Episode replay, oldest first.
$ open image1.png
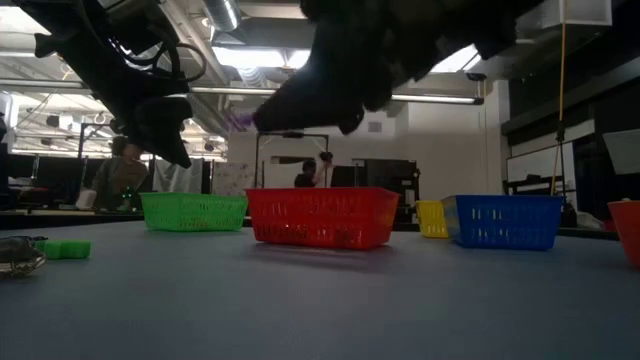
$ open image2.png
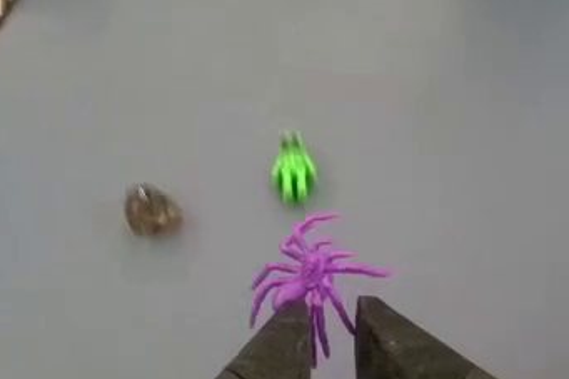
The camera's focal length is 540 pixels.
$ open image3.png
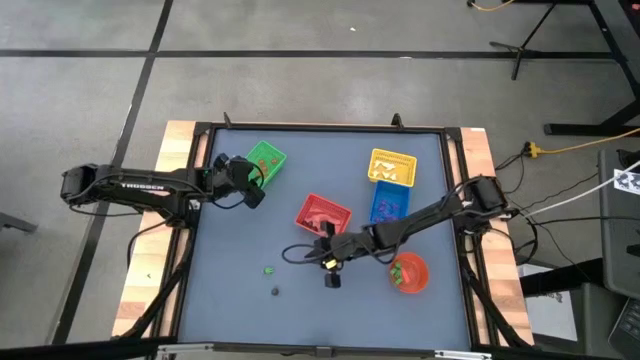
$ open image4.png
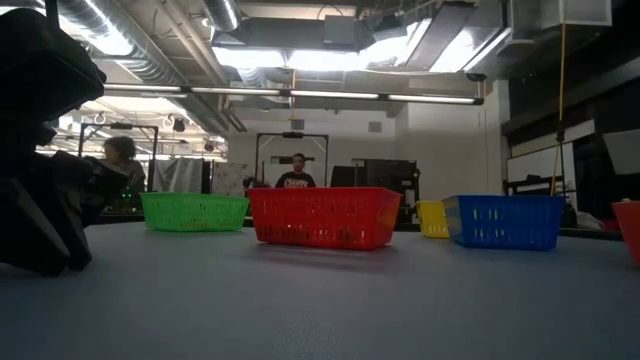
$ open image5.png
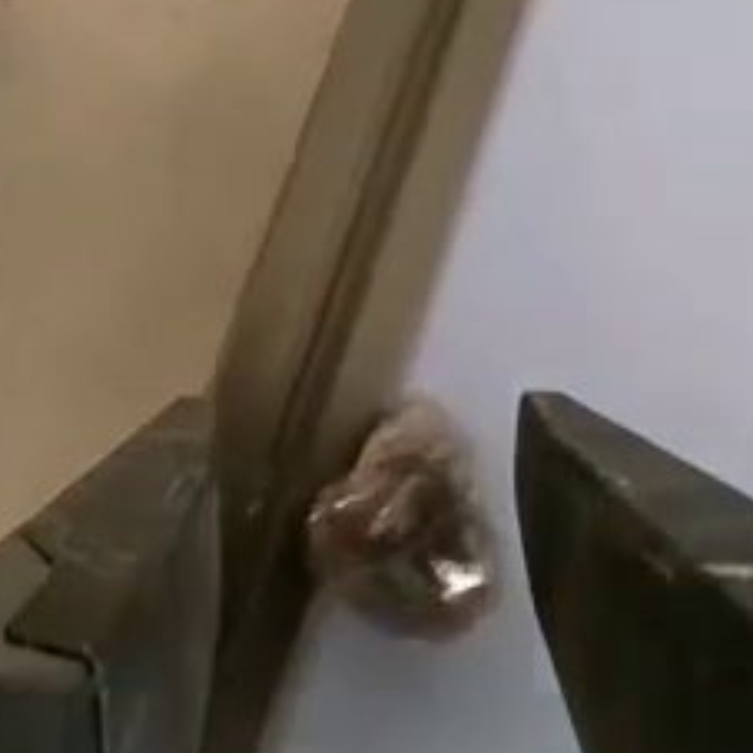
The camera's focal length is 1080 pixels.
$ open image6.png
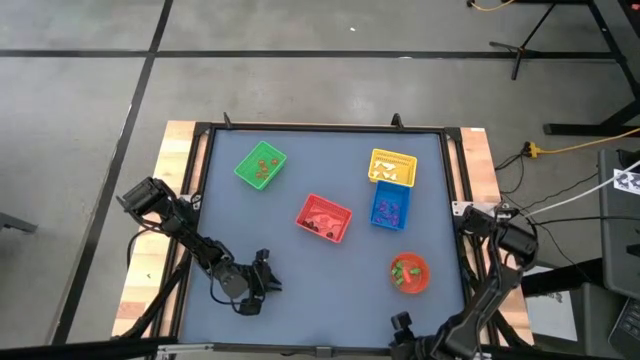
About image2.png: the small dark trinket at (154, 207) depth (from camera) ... 234 mm.
